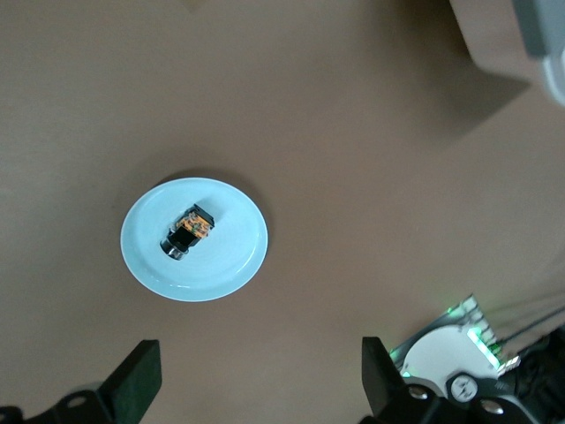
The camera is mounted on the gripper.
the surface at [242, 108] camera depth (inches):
16
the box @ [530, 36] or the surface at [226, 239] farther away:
surface at [226, 239]
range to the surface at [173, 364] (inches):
22
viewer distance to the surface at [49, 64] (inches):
13
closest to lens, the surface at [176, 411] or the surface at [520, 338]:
surface at [176, 411]
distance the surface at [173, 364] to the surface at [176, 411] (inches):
5
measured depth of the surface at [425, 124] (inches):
18
